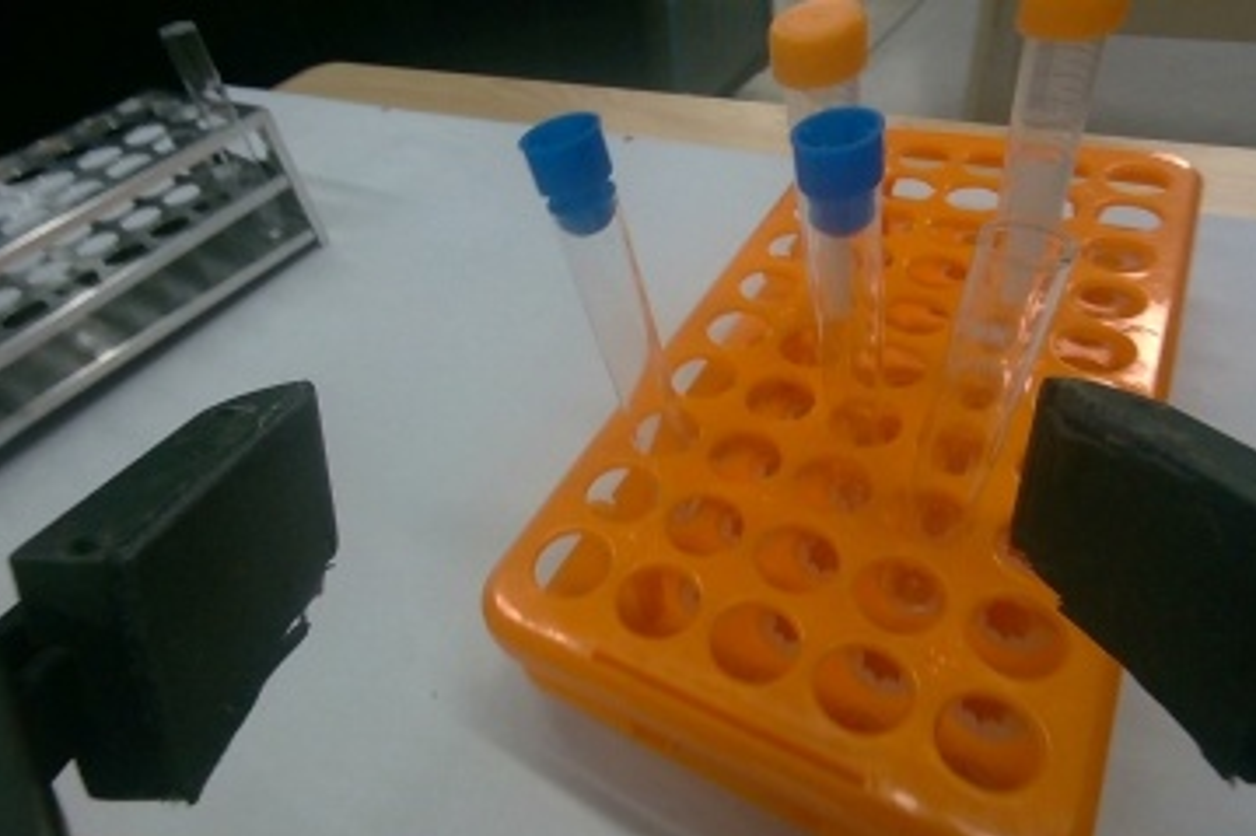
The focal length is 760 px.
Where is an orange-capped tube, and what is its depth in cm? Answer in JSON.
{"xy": [823, 36], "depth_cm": 16.1}
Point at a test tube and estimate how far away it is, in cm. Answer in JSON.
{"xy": [565, 148], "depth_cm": 14.2}
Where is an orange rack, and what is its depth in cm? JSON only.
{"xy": [848, 662], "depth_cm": 14.9}
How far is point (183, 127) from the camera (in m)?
0.348
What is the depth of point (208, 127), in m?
0.345
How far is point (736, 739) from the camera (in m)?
0.143
